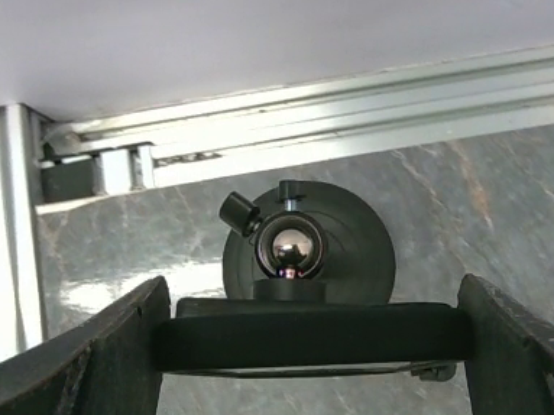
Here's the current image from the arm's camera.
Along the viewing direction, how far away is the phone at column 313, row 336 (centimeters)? 13.0 cm
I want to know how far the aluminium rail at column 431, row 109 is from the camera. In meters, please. 0.424 m
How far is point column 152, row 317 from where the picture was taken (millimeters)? 140 mm
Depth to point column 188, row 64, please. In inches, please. 16.3 in
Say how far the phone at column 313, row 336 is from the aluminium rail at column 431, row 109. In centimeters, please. 33.0 cm
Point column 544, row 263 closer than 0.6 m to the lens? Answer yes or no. yes
